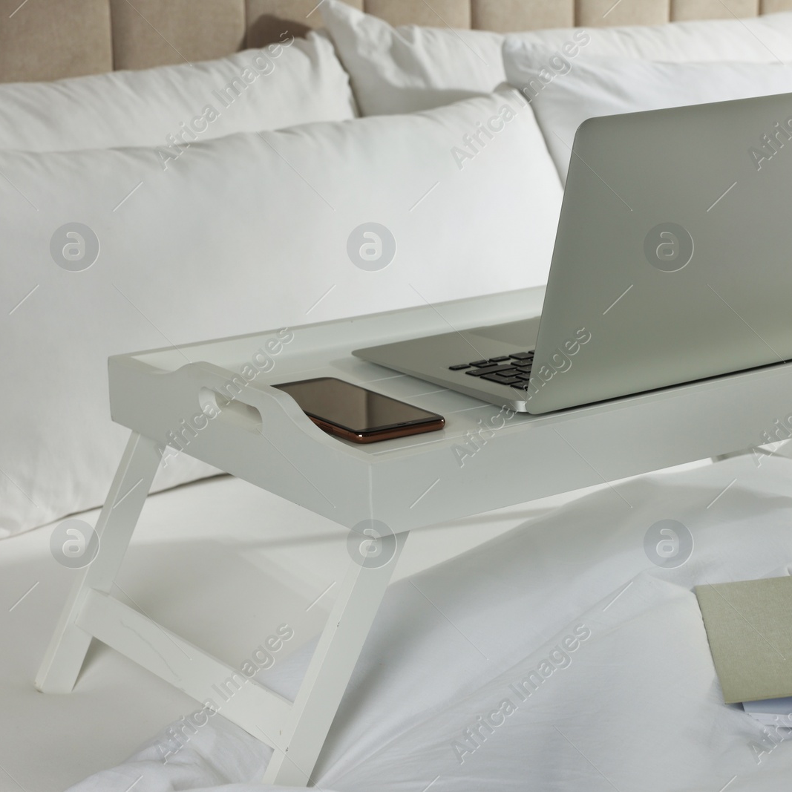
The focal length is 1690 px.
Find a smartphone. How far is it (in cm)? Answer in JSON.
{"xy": [359, 411], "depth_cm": 108.6}
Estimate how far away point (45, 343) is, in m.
1.321
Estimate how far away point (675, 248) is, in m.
1.064
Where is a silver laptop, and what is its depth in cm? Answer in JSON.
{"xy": [692, 249], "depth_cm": 107.2}
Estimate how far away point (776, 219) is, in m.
1.105
